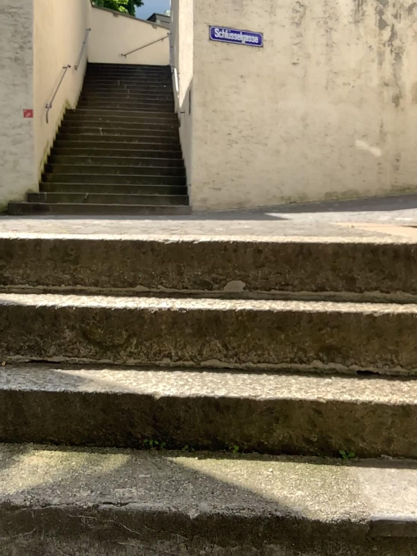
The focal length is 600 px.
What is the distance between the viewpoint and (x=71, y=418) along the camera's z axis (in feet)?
4.93

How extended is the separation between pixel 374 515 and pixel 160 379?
2.14 ft

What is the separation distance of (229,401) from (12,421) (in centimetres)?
55

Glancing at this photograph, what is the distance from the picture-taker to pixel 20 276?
2.04 meters

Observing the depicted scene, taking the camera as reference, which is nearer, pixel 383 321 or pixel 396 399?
pixel 396 399

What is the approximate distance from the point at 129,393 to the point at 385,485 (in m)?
0.64

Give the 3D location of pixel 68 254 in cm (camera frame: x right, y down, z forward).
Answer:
(-47, -8, 203)

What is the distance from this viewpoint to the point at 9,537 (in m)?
1.23

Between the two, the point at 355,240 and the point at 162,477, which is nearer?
the point at 162,477

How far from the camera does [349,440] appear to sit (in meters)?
1.44

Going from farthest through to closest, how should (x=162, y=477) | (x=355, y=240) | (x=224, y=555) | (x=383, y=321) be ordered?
(x=355, y=240) > (x=383, y=321) > (x=162, y=477) > (x=224, y=555)

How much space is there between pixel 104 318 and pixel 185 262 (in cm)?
36

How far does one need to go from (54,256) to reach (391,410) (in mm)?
1203

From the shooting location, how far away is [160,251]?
6.54 feet

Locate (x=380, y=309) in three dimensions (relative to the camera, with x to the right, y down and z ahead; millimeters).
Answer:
(491, 91, 1700)

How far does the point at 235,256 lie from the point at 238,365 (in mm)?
406

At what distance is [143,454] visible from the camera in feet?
4.72

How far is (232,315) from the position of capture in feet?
5.66

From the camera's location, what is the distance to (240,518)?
3.90ft

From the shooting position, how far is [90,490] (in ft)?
4.14

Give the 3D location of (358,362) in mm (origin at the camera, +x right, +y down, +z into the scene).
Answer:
(426, 241, 1690)

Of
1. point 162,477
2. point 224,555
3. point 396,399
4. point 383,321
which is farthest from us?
point 383,321

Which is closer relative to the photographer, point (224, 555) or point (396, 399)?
point (224, 555)
